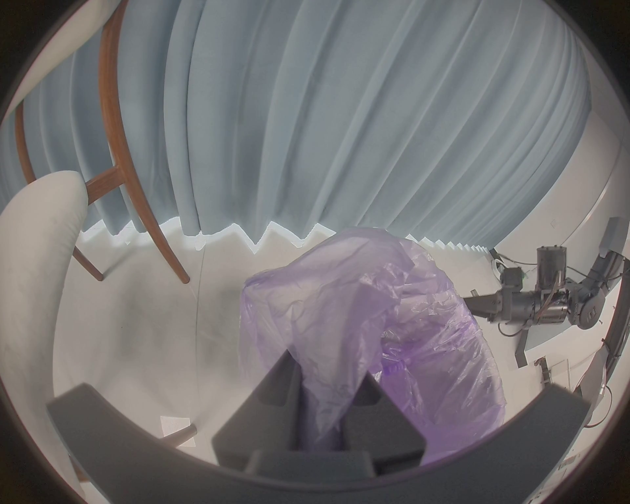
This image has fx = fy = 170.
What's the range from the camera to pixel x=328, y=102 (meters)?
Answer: 0.343
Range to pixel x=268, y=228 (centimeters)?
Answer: 69.9
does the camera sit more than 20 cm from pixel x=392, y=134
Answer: Yes.
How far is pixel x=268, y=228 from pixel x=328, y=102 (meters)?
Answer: 0.505
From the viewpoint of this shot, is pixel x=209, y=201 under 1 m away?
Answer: Yes.
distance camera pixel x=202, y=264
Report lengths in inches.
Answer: 20.2
